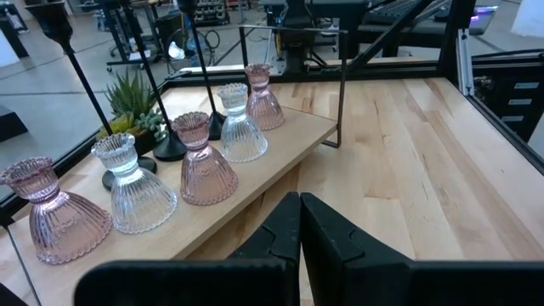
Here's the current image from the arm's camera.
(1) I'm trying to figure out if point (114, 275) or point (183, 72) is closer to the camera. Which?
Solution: Point (114, 275)
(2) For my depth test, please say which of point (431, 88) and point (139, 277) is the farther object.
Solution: Point (431, 88)
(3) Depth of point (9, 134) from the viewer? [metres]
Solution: 2.595 m
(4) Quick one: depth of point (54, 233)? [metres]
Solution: 0.260 m
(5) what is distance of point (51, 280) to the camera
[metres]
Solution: 0.254 m
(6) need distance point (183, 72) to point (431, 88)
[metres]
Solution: 0.681 m
